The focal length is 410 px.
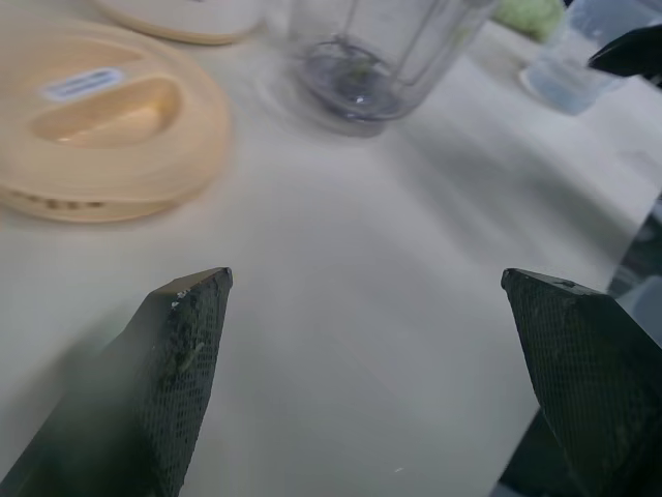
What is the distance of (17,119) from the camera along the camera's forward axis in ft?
0.566

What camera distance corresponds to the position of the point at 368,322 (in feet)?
0.642

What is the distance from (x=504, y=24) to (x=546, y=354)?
0.578m

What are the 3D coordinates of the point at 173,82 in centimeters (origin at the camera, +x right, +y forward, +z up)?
(-8.8, 22.4, 9.4)

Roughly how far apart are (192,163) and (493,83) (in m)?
0.346

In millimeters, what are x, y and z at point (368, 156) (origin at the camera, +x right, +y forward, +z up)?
(24, 272, 63)

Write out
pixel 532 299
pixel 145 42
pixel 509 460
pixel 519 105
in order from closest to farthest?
pixel 532 299
pixel 509 460
pixel 145 42
pixel 519 105

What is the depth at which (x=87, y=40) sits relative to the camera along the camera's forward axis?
8.55 inches

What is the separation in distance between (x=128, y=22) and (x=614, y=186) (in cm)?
42.2

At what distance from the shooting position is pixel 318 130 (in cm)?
27.1

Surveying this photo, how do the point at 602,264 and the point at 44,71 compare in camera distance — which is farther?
the point at 602,264

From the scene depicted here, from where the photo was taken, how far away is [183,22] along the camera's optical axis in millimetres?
264

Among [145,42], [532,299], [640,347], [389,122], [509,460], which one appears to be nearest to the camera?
[640,347]

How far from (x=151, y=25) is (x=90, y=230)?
0.536ft

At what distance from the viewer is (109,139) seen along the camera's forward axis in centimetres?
20.2

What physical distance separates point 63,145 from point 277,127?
0.123 meters

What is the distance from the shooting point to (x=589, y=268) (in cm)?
28.2

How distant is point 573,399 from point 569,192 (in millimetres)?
315

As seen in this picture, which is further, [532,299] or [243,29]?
[243,29]

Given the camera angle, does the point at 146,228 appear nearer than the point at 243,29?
Yes

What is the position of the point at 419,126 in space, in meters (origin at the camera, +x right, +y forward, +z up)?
(0.067, 0.313, 0.095)

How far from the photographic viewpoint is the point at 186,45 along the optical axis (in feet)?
0.919

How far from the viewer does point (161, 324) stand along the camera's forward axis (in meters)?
0.065
